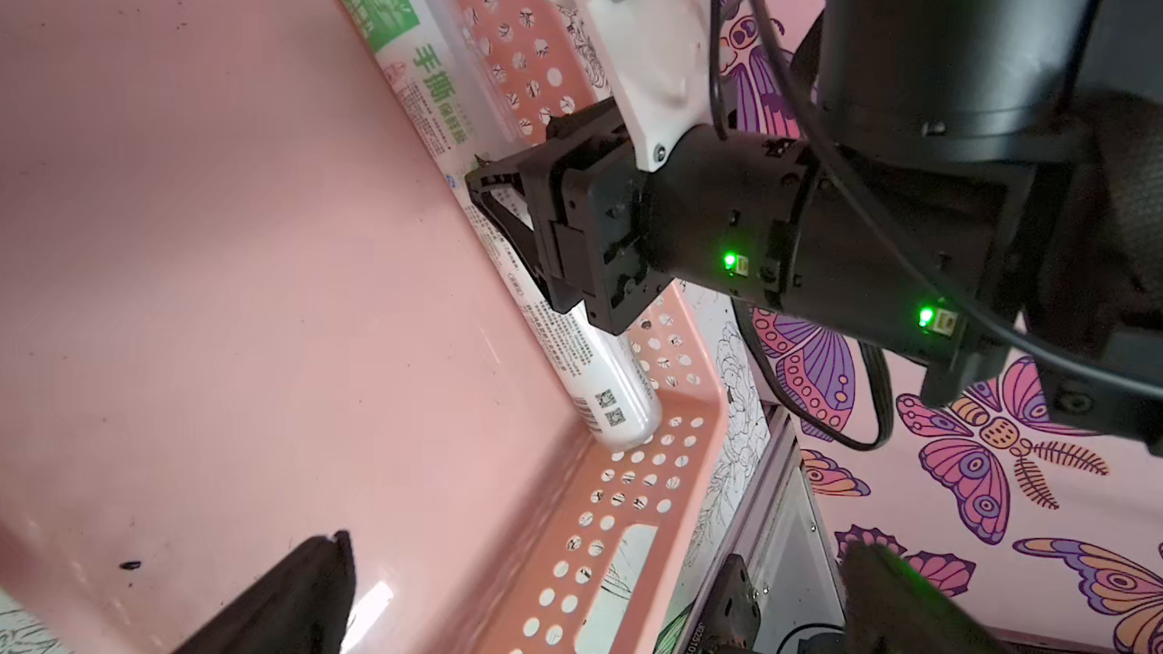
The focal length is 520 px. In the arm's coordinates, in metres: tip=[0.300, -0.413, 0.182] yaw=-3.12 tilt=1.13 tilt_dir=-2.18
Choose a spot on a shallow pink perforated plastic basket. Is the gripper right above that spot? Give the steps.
Shallow pink perforated plastic basket: pixel (211, 354)
Going straight down, the gripper lands at: (248, 521)
Gap right in the picture ≈ -0.024 m
Gap up in the picture ≈ 0.054 m
Picture right, in the arm's axes = (cos(yaw), sin(yaw)) = (cos(-3.12), sin(-3.12)) = (-1.000, -0.022)
Picture up, in the arm's axes = (-sin(yaw), cos(yaw)) = (0.022, -1.000)
Move = gap right × picture right + gap up × picture up = -0.024 × (-1.000, -0.022) + 0.054 × (0.022, -1.000) = (0.025, -0.053) m
Goal = tip + move = (0.300, -0.413) + (0.025, -0.053) = (0.325, -0.466) m
Distance to move = √(0.025² + (-0.053)²) = 0.059 m
Lined up (within 0.02 m)? 0.059 ≥ 0.02, so no
